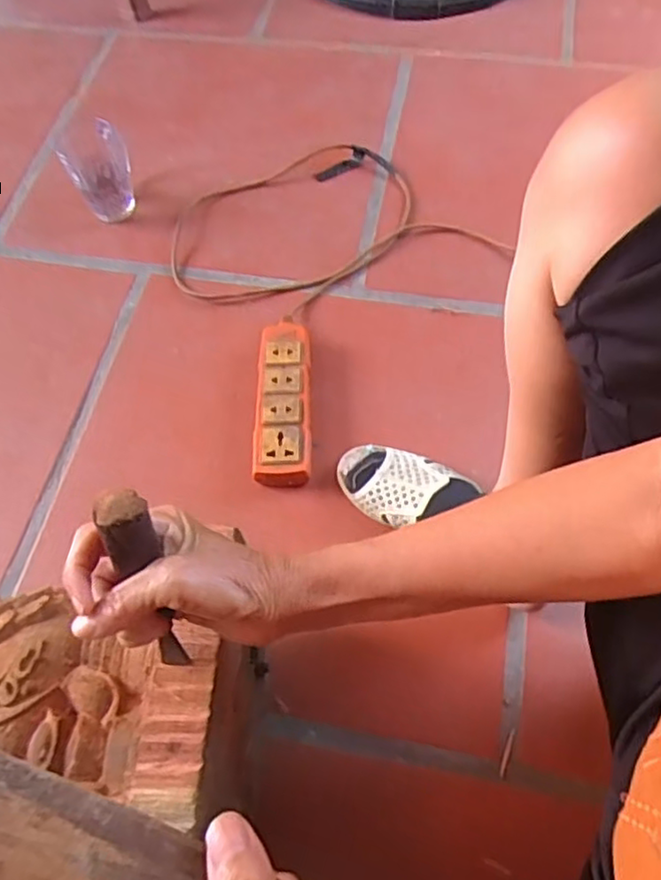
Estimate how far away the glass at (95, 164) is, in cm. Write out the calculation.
Opposite edges: (73, 123), (130, 216)
True size ≈ 14.8 cm
Size in pixels = √((130 − 73)² + (216 − 123)²) = 109 px
Focal length ≈ 650 px
Distance = focal length × true size / size in pixels = 650 × 14.8 / 109 = 88.3 cm
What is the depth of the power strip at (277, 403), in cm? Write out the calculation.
Opposite edges: (282, 320), (282, 486)
True size ≈ 19.0 cm
Size in pixels = 486 − 320 = 166 px
Distance = focal length × true size / size in pixels = 650 × 19.0 / 166 = 74.4 cm
